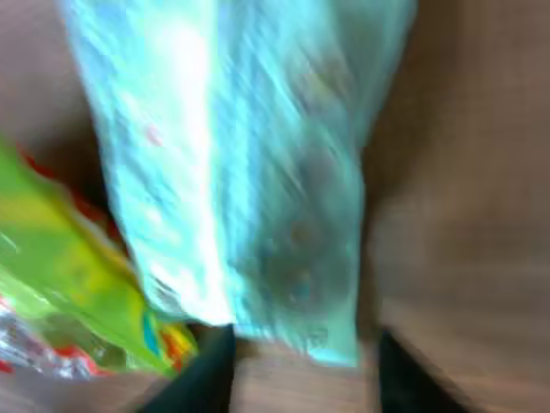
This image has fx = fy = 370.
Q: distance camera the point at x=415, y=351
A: 0.120 meters
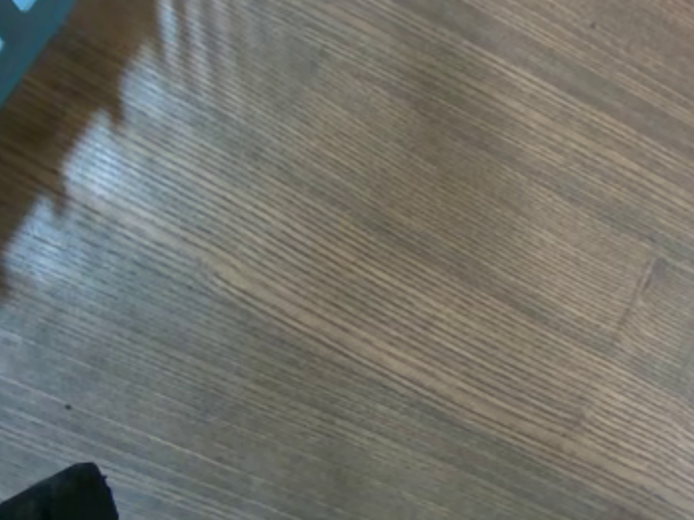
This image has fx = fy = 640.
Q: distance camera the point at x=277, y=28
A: 0.257 meters
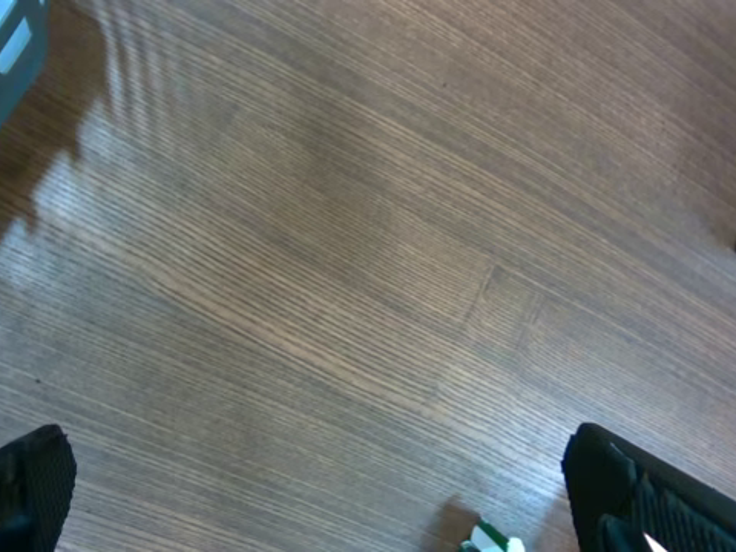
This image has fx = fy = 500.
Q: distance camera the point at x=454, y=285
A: 0.279 meters
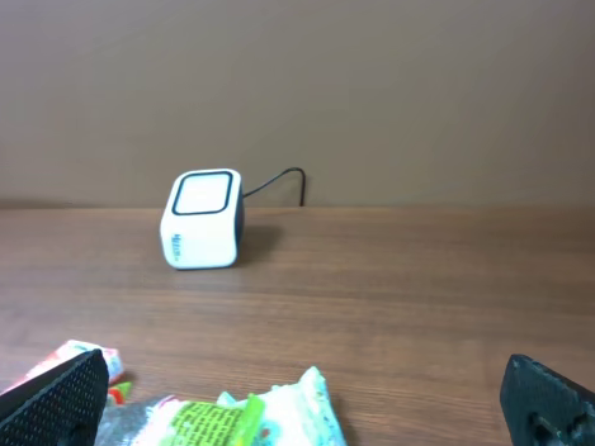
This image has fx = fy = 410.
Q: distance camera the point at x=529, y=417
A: 0.083 meters
